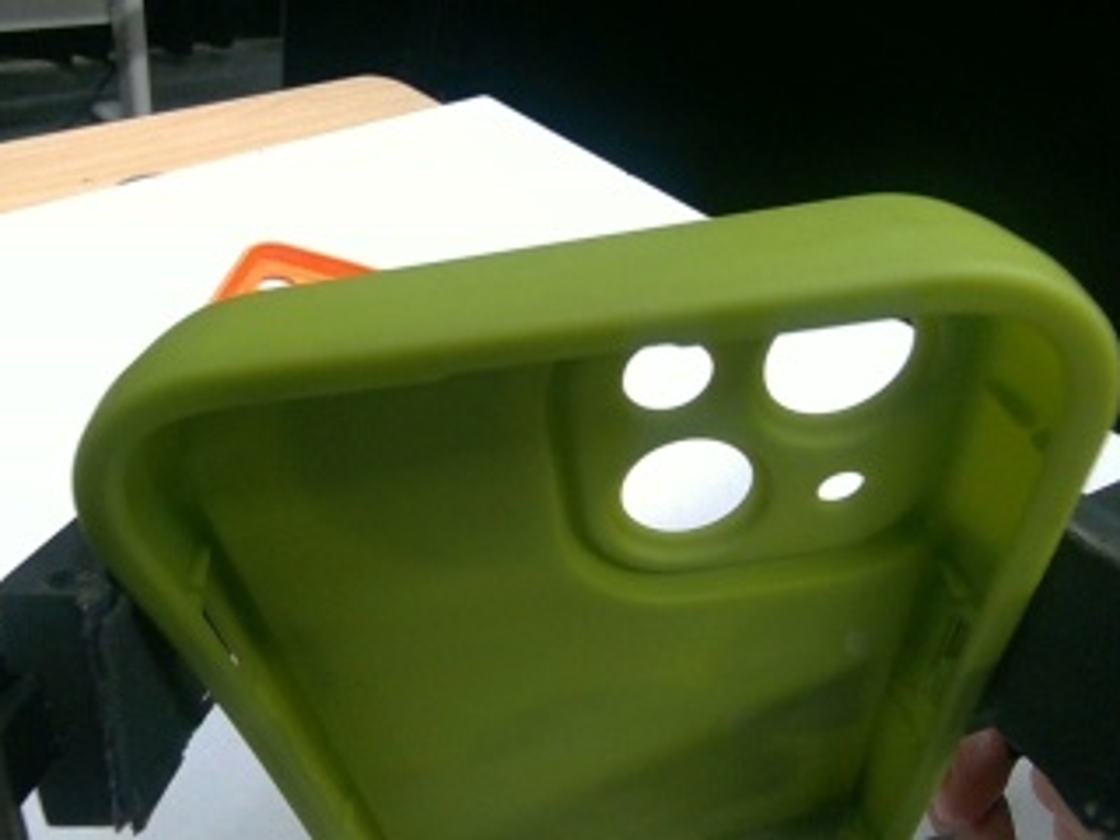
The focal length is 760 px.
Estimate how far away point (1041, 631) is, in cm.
7.3
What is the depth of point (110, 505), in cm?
6.1
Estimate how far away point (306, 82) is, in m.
1.438
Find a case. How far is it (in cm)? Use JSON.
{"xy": [607, 579], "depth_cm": 8.0}
